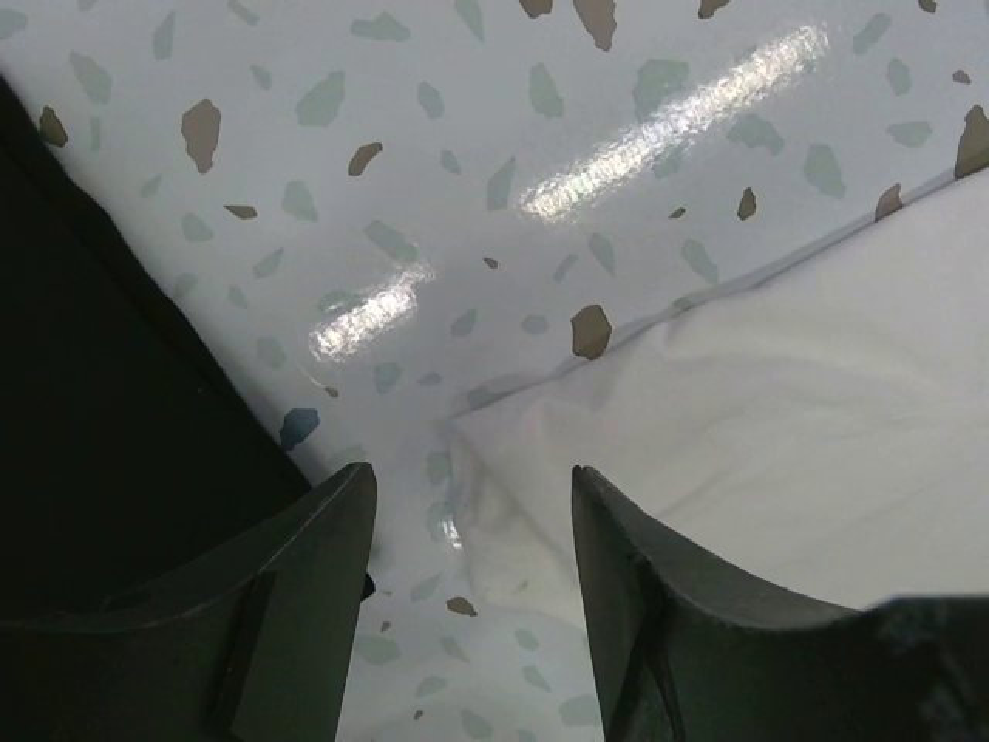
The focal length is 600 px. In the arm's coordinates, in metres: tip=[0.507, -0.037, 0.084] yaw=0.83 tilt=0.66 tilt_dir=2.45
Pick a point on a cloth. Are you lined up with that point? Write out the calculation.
Cloth: pixel (798, 424)
Where the gripper would land if it went straight down: (486, 408)
Offset right in the image ≈ 0.112 m
Offset up in the image ≈ -0.005 m
Image right, in the arm's axes = (cos(yaw), sin(yaw)) = (cos(0.83), sin(0.83)) = (0.675, 0.738)
Image up, in the arm's axes = (-sin(yaw), cos(yaw)) = (-0.738, 0.675)
Move = offset right × image right + offset up × image up = 0.112 × (0.675, 0.738) + (-0.005) × (-0.738, 0.675) = (0.079, 0.079) m
New position = tip + move = (0.507, -0.037) + (0.079, 0.079) = (0.586, 0.042) m
Length of the move = √(0.079² + 0.079²) = 0.112 m
Lined up (within 0.02 m)? 0.112 ≥ 0.02, so no
